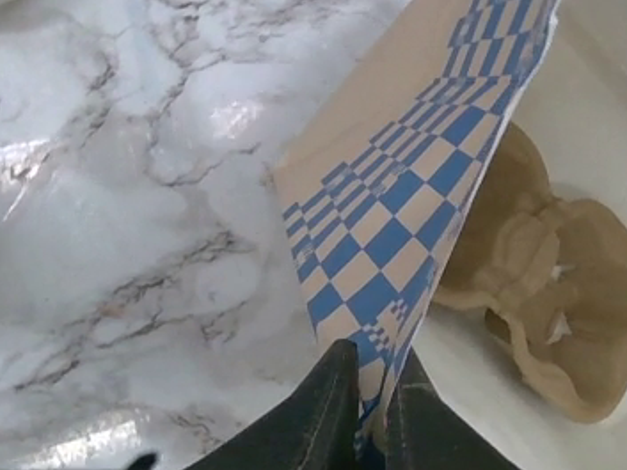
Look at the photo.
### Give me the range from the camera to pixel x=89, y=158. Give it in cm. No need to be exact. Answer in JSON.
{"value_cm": 36}

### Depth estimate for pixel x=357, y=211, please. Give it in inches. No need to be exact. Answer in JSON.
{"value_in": 7}

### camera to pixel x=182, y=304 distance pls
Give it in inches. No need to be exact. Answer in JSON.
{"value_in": 14}

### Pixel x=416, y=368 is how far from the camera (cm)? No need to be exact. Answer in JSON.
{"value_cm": 12}

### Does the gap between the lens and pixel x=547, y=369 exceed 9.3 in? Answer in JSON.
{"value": true}

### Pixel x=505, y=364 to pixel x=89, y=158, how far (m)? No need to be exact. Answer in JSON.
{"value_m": 0.23}

